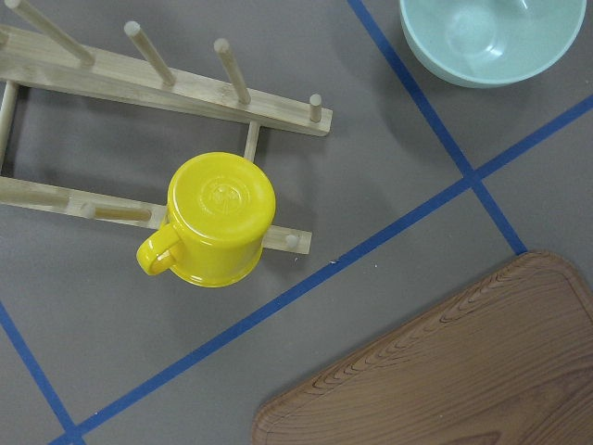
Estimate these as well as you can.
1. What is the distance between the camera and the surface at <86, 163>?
Its depth is about 37.1 cm.
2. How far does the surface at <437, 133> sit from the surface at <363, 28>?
11.1 cm or so.
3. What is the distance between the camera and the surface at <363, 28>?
Somewhere near 36.9 cm.
